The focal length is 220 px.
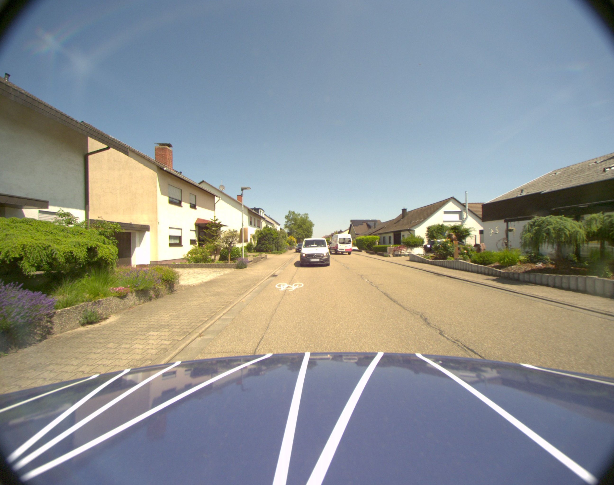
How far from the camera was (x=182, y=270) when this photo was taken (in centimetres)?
1289

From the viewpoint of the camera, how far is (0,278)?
173 inches

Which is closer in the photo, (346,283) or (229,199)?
(346,283)

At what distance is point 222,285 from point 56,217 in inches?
269

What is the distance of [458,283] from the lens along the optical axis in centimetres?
891

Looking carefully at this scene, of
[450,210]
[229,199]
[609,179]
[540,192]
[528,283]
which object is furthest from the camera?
[229,199]

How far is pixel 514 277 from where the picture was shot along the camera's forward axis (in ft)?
27.4

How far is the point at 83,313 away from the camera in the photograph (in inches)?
154

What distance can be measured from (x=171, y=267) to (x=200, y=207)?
6855 mm

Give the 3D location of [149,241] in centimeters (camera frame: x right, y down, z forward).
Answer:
(-946, -19, 1284)

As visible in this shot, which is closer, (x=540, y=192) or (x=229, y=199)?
(x=540, y=192)

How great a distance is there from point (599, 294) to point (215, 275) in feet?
44.3

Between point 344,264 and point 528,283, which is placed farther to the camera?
point 344,264

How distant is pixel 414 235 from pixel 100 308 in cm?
2424

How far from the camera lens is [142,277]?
5736 mm

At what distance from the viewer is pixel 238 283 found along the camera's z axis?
8647 mm

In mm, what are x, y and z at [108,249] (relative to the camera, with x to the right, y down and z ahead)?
(-5556, 127, 5992)

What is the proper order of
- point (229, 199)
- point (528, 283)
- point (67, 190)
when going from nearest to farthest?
point (528, 283) < point (67, 190) < point (229, 199)

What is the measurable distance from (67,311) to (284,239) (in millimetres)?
28094

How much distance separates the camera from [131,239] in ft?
40.5

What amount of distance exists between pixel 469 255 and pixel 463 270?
109 inches

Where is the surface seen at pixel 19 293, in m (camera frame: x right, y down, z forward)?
(-5.71, 0.96, 4.26)

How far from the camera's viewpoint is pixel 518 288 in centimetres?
756
